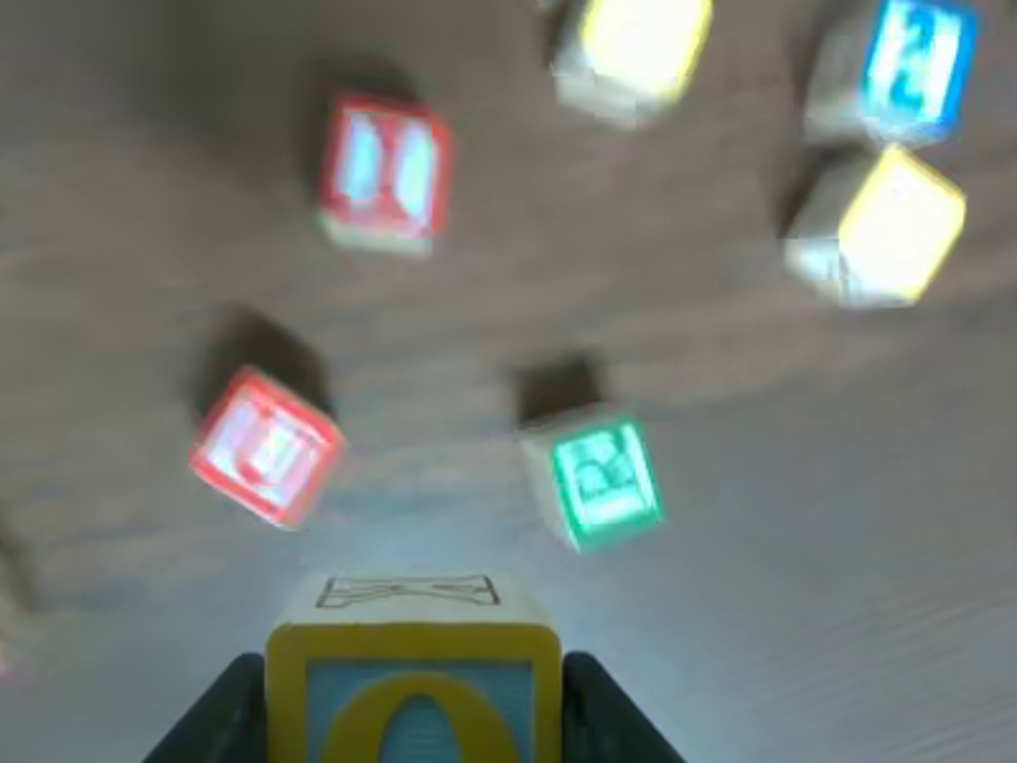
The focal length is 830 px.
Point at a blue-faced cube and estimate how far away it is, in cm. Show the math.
Pixel: (410, 657)
Endpoints: (270, 722), (560, 722)
Size in pixels = 560 − 270 = 290 px
Real size ≈ 2.8 cm
Distance = focal length × real size / size in pixels = 830 × 2.8 / 290 = 8.0 cm
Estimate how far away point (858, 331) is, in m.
0.263
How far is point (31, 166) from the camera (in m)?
0.233
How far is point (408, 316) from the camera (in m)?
0.248
